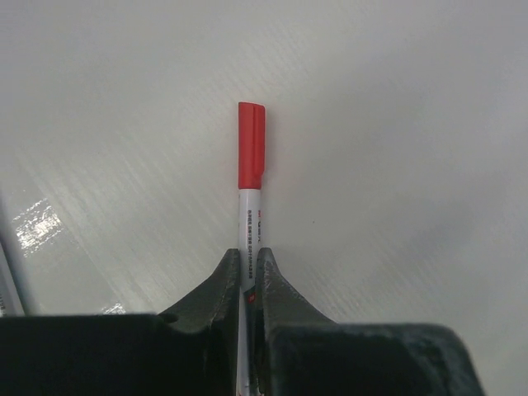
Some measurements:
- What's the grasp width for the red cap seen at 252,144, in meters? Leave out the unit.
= 0.012
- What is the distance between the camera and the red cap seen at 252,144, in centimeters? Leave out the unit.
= 14.3
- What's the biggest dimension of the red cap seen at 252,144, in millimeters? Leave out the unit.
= 38
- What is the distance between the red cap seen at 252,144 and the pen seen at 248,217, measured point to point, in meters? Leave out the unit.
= 0.032
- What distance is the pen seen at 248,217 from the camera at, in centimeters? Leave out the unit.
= 14.5
